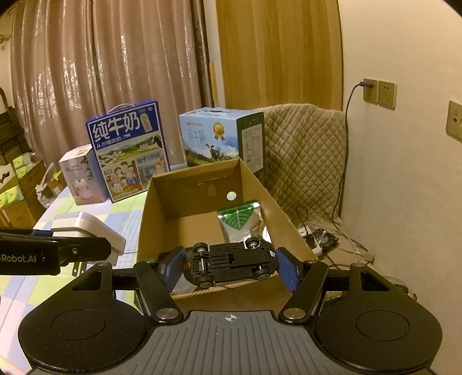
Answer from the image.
to bring the cardboard box at (215,134) to the small black toy car at (207,264), closer to camera or farther from camera? Answer: closer
In image coordinates, must the small black toy car at (207,264) move up or down to reach the cardboard box at (215,134)? Answer: up
